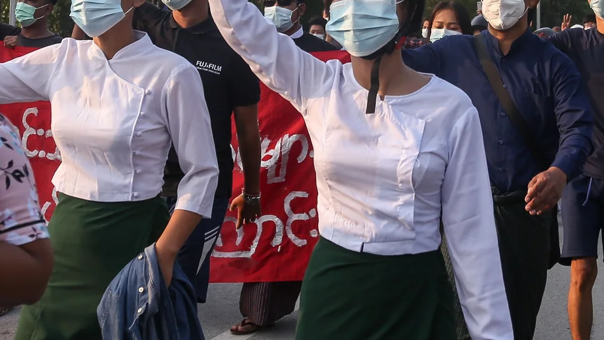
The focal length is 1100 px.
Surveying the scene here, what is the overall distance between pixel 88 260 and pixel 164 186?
0.90m

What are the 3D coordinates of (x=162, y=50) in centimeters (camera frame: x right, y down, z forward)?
(-50, -43, 390)

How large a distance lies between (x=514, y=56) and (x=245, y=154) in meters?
1.40

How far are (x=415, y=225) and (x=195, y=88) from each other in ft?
3.57

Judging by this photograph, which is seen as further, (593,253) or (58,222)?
(593,253)

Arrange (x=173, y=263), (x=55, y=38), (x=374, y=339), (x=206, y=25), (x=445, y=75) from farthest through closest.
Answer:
(x=55, y=38) > (x=206, y=25) > (x=445, y=75) > (x=173, y=263) > (x=374, y=339)

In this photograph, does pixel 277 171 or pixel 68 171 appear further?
pixel 277 171

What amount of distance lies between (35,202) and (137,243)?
4.79ft

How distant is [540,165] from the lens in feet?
14.8

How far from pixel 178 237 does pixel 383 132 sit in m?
0.88

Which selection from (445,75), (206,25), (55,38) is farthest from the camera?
(55,38)

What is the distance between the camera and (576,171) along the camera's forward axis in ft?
13.9

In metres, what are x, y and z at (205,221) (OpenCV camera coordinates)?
(-0.45, 0.24, 5.11)

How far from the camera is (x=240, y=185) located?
743 centimetres

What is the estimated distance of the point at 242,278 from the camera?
23.5ft

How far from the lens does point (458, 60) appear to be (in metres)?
4.62

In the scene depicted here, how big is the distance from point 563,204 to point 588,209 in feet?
0.43

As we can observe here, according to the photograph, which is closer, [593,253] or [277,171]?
[593,253]

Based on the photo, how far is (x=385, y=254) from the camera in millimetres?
3109

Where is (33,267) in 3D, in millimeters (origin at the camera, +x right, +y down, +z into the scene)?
(-544, 197, 2227)

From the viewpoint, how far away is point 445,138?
3114mm

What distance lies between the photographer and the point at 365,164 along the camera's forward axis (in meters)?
3.09

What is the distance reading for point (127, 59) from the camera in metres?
3.85
